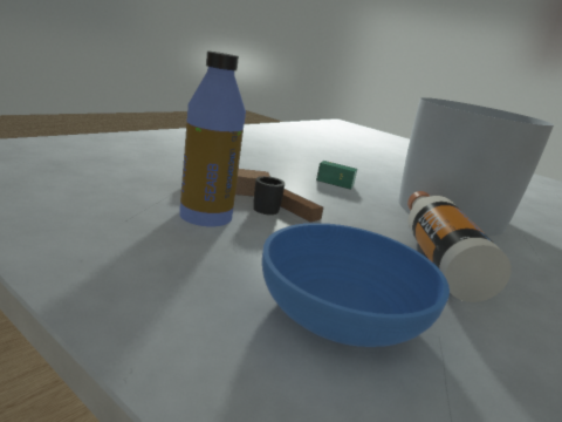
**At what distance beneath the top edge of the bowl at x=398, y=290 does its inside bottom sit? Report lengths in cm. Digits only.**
4.0

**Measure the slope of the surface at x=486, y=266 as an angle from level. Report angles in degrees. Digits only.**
90

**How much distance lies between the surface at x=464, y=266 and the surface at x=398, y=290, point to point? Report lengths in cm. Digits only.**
6.3

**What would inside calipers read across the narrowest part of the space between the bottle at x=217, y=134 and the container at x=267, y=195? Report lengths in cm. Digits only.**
3.2

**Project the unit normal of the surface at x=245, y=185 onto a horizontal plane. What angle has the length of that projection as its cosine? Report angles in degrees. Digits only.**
0

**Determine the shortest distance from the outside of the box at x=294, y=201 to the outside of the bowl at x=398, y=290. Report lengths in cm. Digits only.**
10.3

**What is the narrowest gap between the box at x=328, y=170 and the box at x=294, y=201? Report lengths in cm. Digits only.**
12.2

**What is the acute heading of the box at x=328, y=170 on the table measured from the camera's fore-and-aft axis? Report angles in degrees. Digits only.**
73

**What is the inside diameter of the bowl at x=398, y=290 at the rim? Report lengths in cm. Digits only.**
13.1

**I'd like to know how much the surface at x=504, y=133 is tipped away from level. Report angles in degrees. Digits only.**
90

